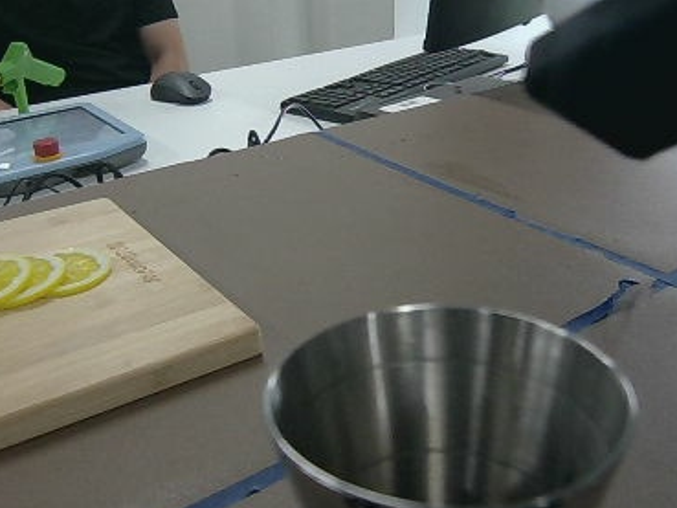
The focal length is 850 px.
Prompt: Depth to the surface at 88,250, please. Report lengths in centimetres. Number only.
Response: 54.0

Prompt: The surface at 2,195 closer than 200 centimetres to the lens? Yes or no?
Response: Yes.

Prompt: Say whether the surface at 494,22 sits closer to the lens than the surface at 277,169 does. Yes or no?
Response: No.

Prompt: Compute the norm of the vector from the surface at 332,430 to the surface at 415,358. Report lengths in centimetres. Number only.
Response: 1.8

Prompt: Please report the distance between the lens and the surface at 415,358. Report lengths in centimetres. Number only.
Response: 14.2

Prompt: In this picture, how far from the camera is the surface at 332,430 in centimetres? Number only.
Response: 13.7

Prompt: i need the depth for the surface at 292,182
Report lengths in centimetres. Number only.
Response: 69.9

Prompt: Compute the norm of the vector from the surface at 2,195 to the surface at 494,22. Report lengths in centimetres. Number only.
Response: 61.8

